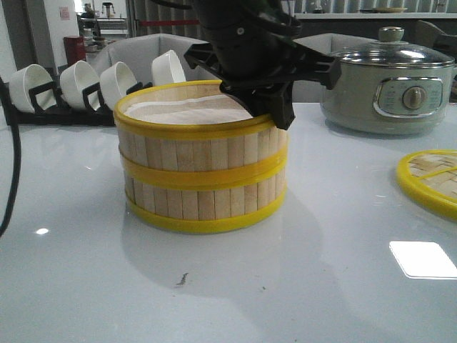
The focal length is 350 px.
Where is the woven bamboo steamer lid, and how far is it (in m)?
(429, 176), 0.474 m
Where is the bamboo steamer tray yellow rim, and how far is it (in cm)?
(197, 132), 35.1 cm
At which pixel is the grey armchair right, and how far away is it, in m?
(304, 91), 1.082 m
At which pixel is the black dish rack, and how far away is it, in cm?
(46, 103), 85.2 cm
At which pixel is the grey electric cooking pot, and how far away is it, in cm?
(390, 86), 62.8 cm
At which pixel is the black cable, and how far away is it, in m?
(17, 148), 0.646 m
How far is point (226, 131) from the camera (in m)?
0.354
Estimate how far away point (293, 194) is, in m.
0.489
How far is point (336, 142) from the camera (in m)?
0.687
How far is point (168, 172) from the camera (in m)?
0.374
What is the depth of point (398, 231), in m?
0.405
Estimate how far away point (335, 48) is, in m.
1.107
